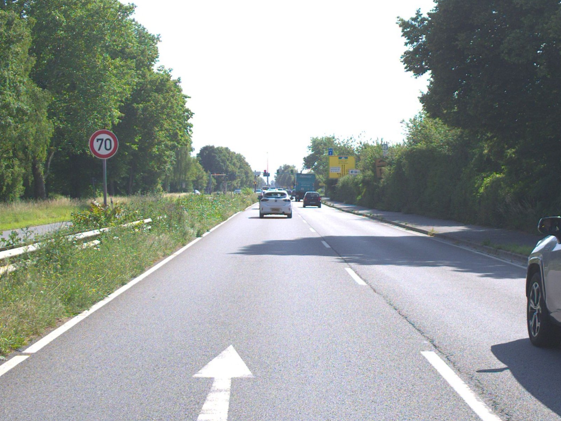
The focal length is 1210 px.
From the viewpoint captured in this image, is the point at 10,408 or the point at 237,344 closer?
the point at 10,408

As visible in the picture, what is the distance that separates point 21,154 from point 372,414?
6351cm

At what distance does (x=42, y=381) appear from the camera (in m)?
9.73

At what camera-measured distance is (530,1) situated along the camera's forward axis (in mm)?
33841

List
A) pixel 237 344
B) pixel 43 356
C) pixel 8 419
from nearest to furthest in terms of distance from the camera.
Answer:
pixel 8 419 → pixel 43 356 → pixel 237 344

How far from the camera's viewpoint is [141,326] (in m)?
13.7

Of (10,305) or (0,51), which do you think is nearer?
(10,305)

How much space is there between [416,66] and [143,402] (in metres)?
33.6

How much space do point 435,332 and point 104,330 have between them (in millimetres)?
3590

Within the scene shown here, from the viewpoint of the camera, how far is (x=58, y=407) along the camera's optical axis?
8614 millimetres

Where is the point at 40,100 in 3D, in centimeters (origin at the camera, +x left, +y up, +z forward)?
(1354, 620, 6817)

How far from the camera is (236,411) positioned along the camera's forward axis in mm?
8433

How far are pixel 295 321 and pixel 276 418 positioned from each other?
5795mm

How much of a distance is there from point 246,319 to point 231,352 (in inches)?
110

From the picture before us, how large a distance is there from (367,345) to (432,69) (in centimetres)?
2957

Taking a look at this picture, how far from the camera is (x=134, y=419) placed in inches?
321

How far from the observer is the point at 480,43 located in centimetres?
3735

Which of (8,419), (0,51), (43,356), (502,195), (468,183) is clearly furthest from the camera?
(0,51)

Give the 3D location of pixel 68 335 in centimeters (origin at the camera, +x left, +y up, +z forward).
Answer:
(223, -131, 1268)

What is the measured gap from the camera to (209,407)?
8.65 meters

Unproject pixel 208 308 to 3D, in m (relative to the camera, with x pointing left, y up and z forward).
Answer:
(0.93, -1.25, 15.59)

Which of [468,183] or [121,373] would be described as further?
[468,183]

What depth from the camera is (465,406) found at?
8.65 metres
